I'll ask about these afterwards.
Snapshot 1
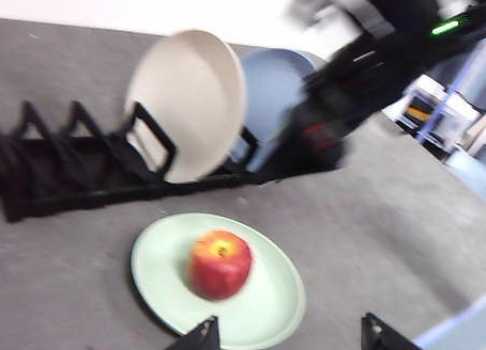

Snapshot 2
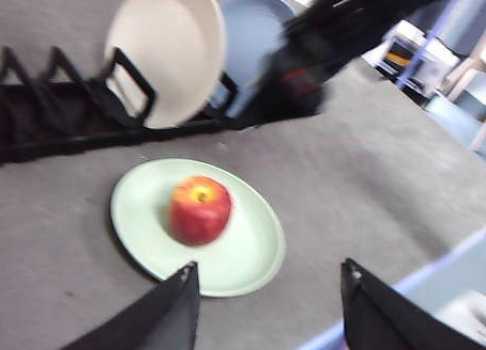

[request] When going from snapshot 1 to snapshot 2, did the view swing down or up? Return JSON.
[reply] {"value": "down"}
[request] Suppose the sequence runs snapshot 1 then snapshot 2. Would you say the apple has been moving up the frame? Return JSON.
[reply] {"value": "yes"}
